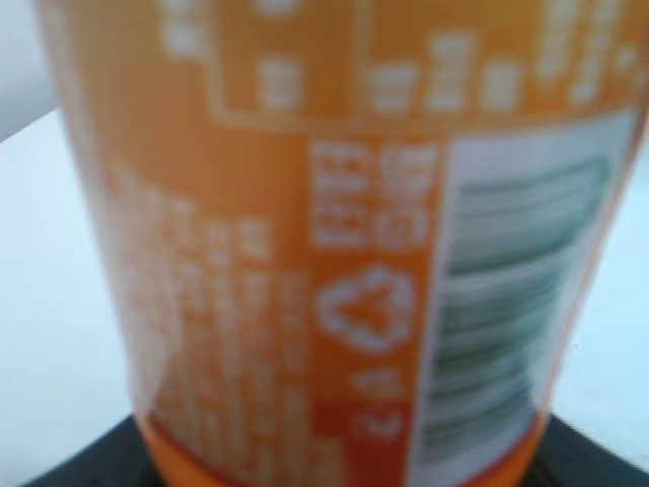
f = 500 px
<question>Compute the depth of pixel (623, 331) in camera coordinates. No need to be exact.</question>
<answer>The range from the camera to pixel (623, 331) is 233 mm.</answer>
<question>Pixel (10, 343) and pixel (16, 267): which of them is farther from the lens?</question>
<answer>Between pixel (10, 343) and pixel (16, 267), the one lying at greater depth is pixel (16, 267).</answer>
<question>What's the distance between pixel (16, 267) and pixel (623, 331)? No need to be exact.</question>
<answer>distance from pixel (16, 267) to pixel (623, 331) is roughly 306 mm</answer>
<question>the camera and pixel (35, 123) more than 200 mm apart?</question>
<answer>yes</answer>
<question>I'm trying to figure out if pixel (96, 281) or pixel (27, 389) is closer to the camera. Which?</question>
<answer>Looking at pixel (96, 281) and pixel (27, 389), what sits nearer the lens is pixel (27, 389).</answer>
